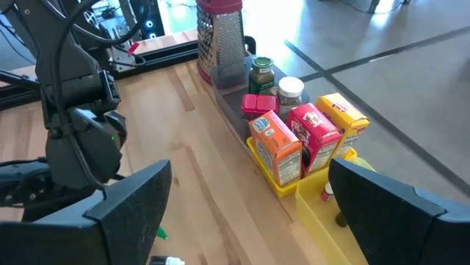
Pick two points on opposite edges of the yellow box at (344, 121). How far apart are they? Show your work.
Actual span: about 8.3 cm
Endpoints: (336, 93), (352, 144)
Apparent span = sqrt((352 - 336)^2 + (144 - 93)^2) = 53 px
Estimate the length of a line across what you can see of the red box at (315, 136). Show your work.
Actual span: about 10.2 cm
Endpoints: (306, 104), (325, 166)
Apparent span = sqrt((325 - 306)^2 + (166 - 104)^2) = 65 px
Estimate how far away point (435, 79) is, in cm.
196.9
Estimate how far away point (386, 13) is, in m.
2.836
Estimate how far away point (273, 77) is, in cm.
49.3
